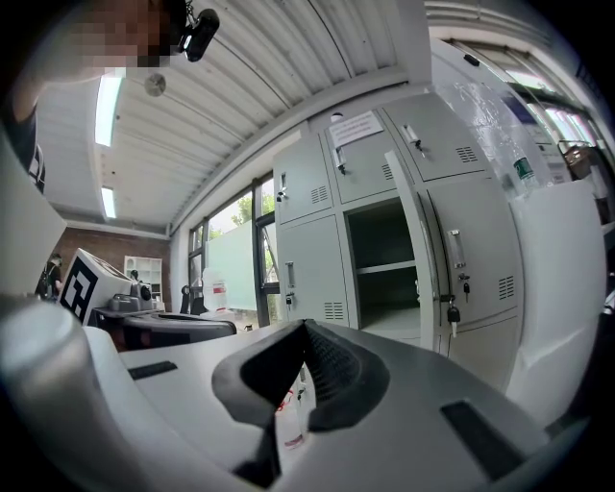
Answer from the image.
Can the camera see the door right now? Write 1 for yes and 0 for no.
1
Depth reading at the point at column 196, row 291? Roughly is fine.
251 cm
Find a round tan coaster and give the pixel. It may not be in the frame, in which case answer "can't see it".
can't see it
